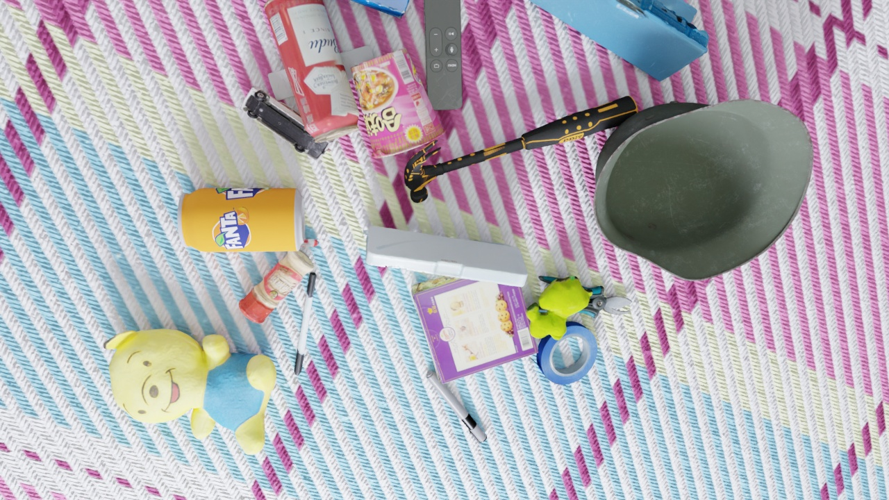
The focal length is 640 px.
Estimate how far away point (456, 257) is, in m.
0.780
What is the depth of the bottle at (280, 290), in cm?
83.7
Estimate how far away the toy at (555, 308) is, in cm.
88.0
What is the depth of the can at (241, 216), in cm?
78.9
